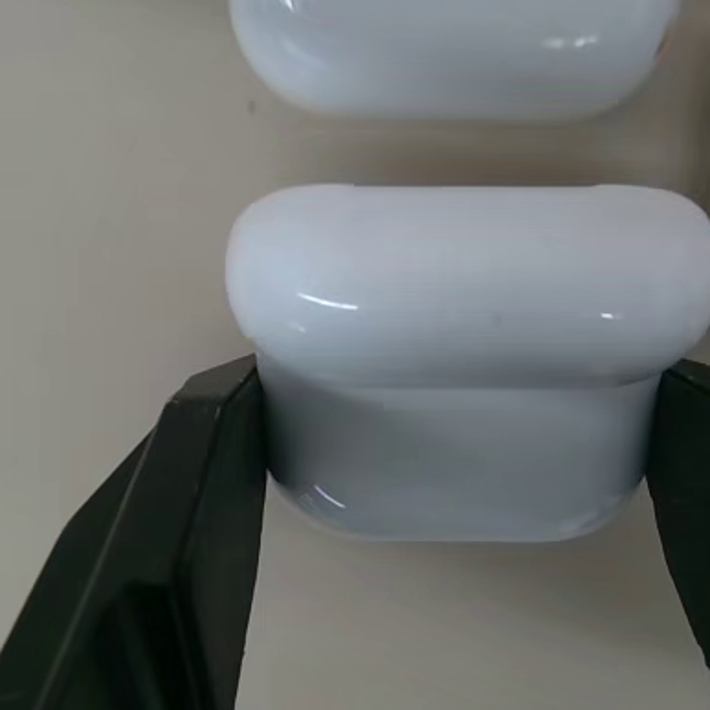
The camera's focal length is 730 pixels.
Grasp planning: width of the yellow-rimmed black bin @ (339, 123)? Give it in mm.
yellow-rimmed black bin not visible

